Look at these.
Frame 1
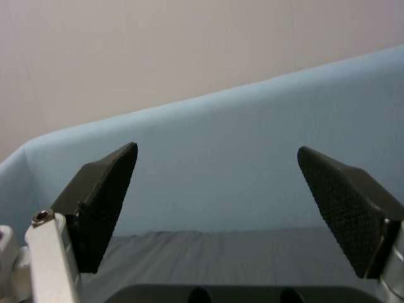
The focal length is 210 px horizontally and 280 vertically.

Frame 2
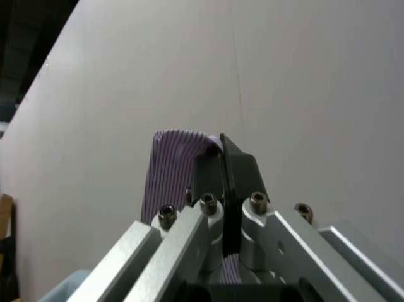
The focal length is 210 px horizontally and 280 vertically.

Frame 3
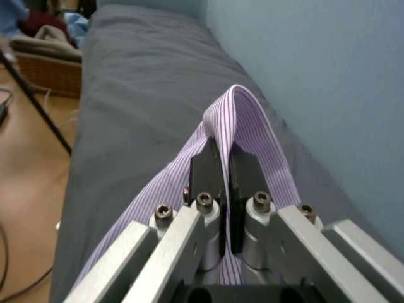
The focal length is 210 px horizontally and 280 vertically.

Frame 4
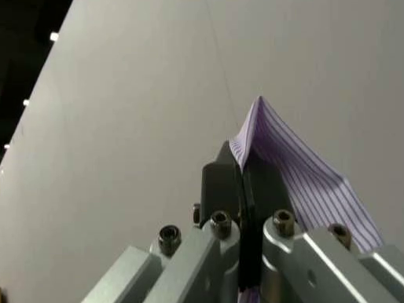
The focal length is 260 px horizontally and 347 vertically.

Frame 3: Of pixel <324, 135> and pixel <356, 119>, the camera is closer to pixel <356, 119>.
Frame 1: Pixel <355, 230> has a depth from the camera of 0.09 m.
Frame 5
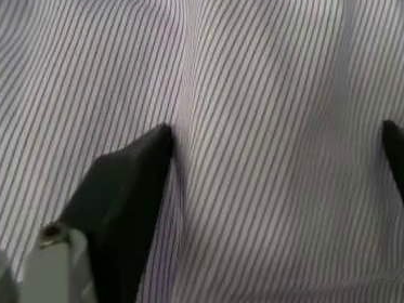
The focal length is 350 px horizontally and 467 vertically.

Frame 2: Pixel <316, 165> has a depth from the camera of 0.43 m.
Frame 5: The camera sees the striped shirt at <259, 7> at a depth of 0.14 m.
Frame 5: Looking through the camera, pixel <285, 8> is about 0.14 m away.
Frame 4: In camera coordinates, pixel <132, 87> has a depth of 0.99 m.
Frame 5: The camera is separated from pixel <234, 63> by 0.14 m.
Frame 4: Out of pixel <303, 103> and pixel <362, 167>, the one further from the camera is pixel <303, 103>.
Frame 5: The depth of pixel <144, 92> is 0.16 m.
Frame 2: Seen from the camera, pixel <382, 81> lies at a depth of 0.37 m.
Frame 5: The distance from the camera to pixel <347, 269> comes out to 0.14 m.
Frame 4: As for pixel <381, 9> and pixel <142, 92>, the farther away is pixel <142, 92>.
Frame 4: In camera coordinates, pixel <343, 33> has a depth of 0.49 m.
